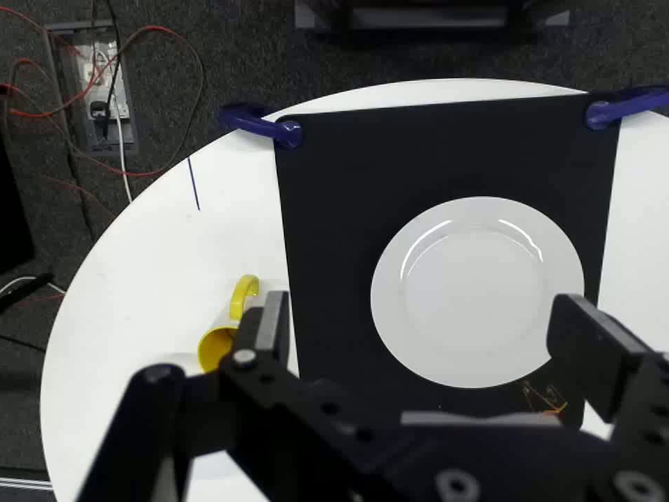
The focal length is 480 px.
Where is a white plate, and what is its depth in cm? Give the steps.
Location: (478, 263)
Edge pixels: (427, 378), (519, 203)
Span in the image = √((519 - 427)² + (378 - 203)²) = 198 px
True span ≈ 24.0 cm
Depth = focal length × true span / span in the image = 480 × 24.0 / 198 = 58.2 cm
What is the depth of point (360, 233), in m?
0.57
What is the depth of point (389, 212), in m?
0.56
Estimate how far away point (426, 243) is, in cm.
55.5
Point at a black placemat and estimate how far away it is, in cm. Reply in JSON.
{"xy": [388, 161], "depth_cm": 54.2}
